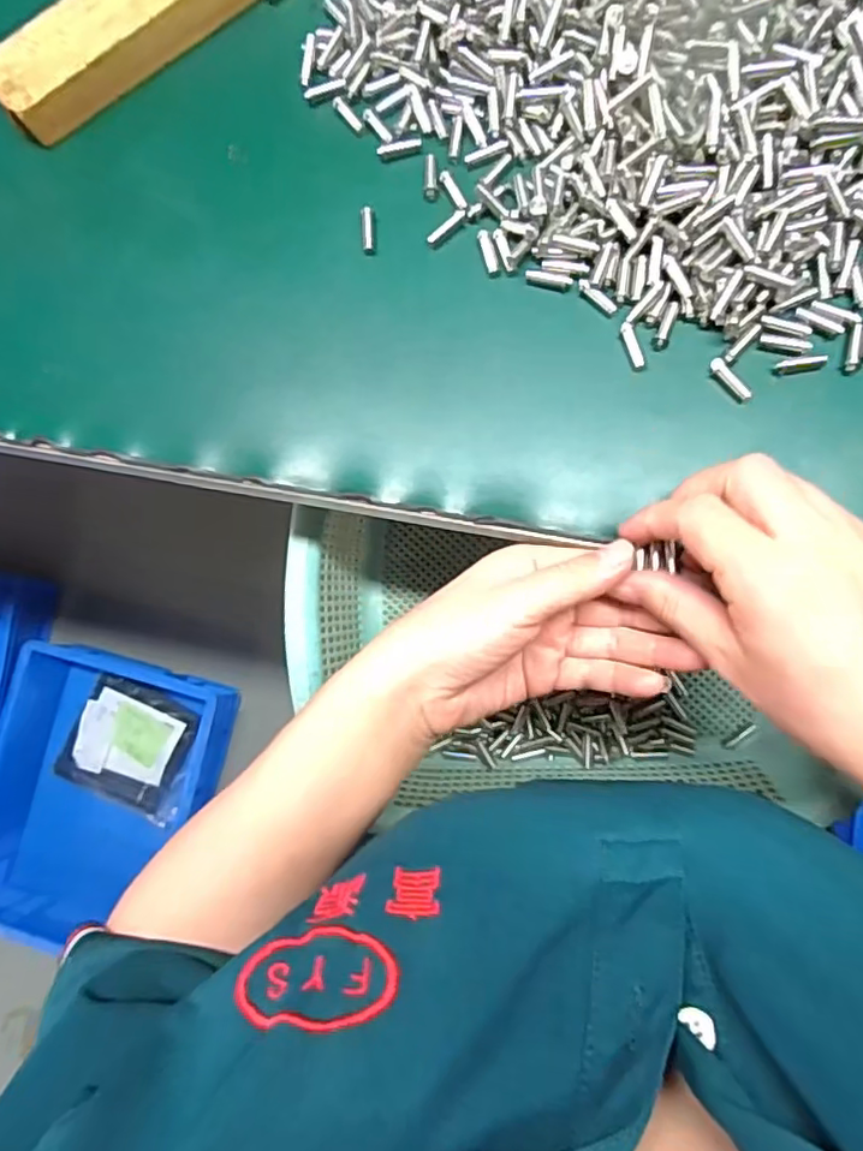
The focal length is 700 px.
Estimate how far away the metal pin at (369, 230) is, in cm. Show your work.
Edge pixels: (367, 205), (369, 256)
Real size: about 2.4 cm
Size in the image = sqrt((369 - 367)^2 + (256 - 205)^2) = 51 px
Depth = focal length * real size / size in the image = 700 * 2.4 / 51 = 32.9 cm
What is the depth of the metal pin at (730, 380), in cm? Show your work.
Edge pixels: (712, 360), (747, 401)
Real size: about 2.4 cm
Size in the image = sqrt((747 - 712)^2 + (401 - 360)^2) = 54 px
Depth = focal length * real size / size in the image = 700 * 2.4 / 54 = 31.1 cm
